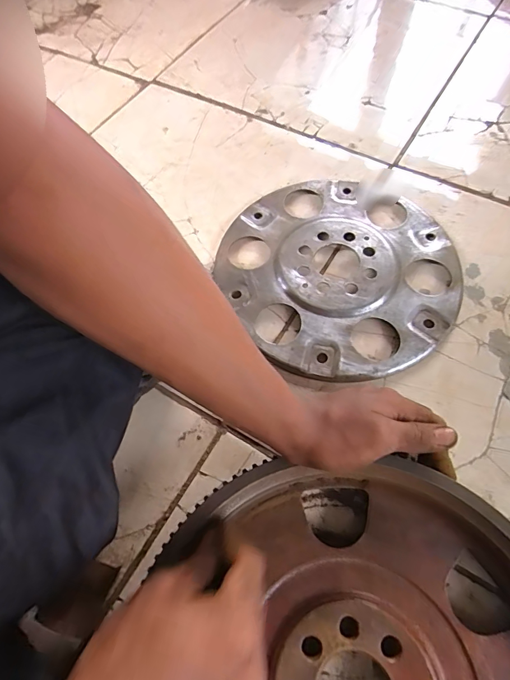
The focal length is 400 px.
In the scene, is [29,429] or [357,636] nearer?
[29,429]

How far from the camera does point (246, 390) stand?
26.0cm

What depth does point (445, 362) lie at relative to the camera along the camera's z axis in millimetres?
395

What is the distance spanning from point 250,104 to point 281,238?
263 millimetres

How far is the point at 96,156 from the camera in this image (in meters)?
0.19

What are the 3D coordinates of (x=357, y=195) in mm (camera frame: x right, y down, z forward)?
(126, -178, 497)

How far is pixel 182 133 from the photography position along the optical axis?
584 millimetres

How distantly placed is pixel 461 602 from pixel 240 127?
0.61 metres

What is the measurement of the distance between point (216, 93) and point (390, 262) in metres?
0.40

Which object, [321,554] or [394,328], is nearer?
[321,554]

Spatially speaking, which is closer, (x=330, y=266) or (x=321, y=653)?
(x=321, y=653)

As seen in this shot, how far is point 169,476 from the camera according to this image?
0.36 metres

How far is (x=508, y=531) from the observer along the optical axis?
0.942 ft

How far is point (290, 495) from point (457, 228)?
0.35 meters

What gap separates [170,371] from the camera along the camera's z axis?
0.25 metres

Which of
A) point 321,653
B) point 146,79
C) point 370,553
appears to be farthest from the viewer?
point 146,79

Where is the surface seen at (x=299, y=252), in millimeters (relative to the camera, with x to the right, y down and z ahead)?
(50, -99, 456)

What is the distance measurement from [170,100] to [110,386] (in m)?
0.54

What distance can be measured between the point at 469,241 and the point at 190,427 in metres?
0.37

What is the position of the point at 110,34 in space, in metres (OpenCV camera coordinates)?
(-0.256, -0.541, 0.715)

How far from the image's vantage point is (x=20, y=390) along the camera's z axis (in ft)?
0.78

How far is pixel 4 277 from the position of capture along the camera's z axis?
0.22m

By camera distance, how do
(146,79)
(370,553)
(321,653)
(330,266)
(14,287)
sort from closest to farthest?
1. (14,287)
2. (321,653)
3. (370,553)
4. (330,266)
5. (146,79)
